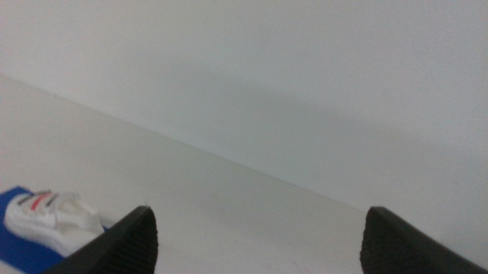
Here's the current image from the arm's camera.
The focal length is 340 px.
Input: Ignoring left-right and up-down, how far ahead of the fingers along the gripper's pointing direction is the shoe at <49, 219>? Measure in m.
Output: 0.193 m
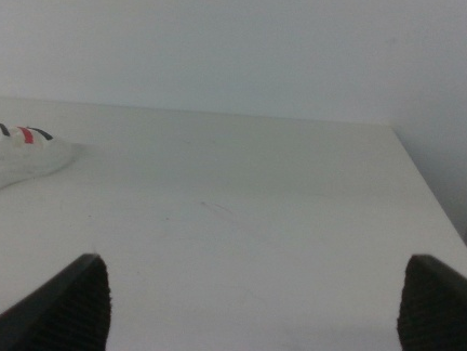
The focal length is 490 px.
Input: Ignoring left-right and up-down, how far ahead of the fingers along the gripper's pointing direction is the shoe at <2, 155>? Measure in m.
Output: 0.333 m
